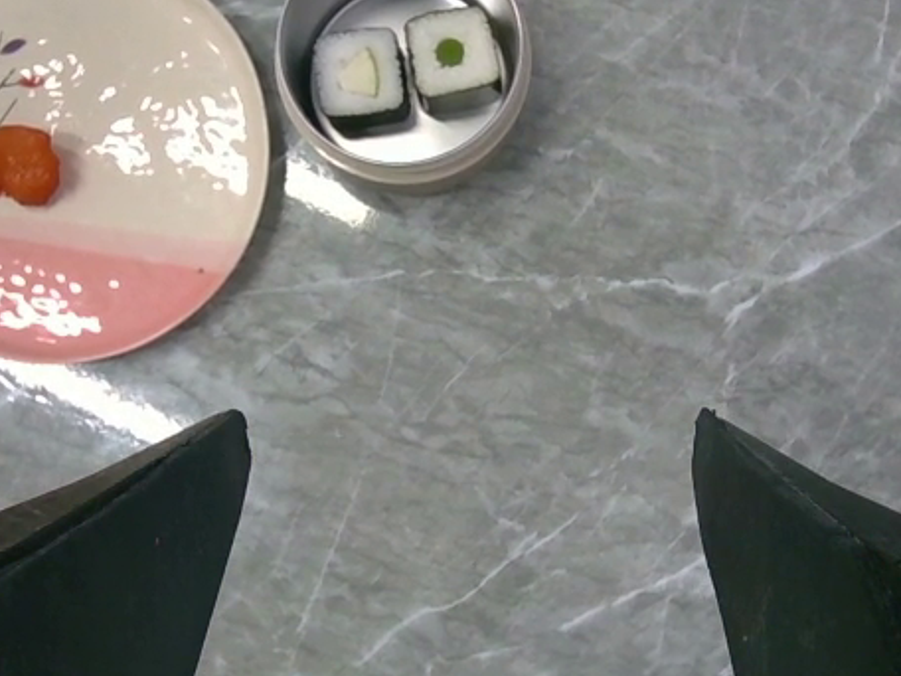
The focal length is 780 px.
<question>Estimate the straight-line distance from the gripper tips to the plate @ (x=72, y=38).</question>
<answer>35.5 cm</answer>
